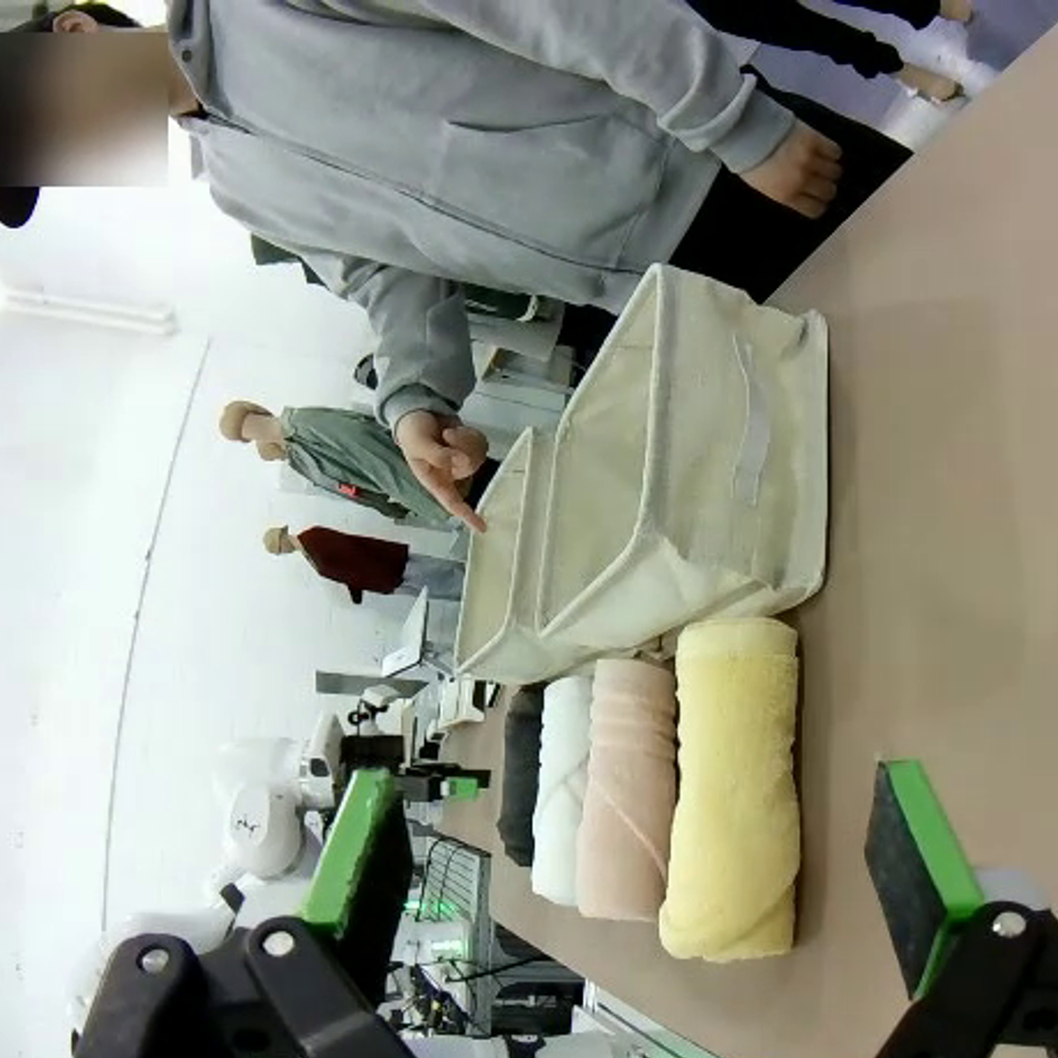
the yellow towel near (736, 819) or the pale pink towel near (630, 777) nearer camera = yellow towel
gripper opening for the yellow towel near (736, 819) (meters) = 0.071
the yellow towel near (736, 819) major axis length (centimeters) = 20.9
